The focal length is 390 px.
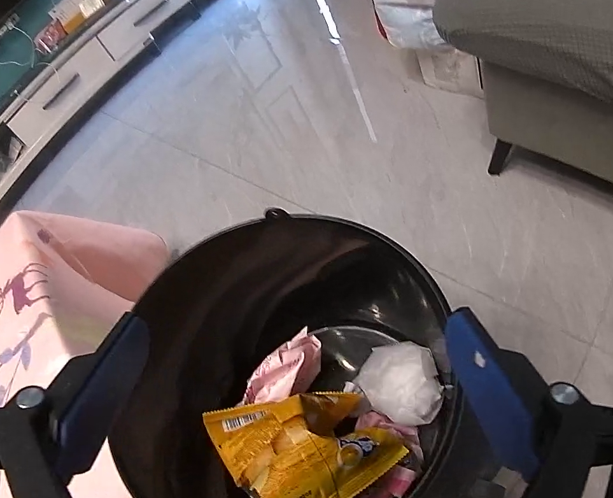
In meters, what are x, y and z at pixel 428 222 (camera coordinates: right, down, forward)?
(0.227, -0.046, 0.707)

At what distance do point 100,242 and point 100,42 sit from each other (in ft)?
4.686

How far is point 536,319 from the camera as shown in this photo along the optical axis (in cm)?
54.2

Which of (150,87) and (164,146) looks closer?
(164,146)

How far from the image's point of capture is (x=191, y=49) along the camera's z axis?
5.283ft

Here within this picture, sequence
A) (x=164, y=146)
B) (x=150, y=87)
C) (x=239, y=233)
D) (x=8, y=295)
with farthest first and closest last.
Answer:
(x=150, y=87) > (x=164, y=146) > (x=8, y=295) > (x=239, y=233)

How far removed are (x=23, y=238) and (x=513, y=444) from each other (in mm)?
553

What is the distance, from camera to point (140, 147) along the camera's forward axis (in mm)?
1269

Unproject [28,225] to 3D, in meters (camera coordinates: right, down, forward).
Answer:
(-0.403, -0.024, 0.465)

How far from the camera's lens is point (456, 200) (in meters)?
0.705

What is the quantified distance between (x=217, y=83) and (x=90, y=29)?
2.729ft

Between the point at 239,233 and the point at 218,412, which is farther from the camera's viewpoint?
the point at 218,412

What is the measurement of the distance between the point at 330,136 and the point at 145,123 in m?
0.830

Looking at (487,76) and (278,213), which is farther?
(487,76)

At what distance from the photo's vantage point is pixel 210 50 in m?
1.518

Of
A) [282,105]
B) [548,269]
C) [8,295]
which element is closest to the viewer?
[8,295]

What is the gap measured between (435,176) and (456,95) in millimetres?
259

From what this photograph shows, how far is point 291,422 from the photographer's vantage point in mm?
248

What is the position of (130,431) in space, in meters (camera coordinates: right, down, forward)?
(-0.118, 0.128, 0.228)

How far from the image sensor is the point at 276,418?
0.258 metres

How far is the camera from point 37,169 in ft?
5.108

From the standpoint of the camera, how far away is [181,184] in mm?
1050

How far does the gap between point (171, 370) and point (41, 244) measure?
32.2 cm
